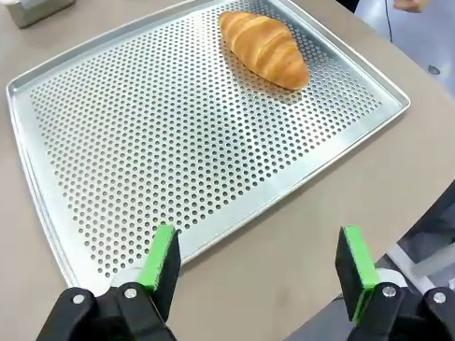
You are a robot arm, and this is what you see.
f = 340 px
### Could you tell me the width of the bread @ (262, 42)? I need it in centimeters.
6.6 centimetres

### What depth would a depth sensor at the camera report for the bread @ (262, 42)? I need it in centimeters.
36.0 centimetres

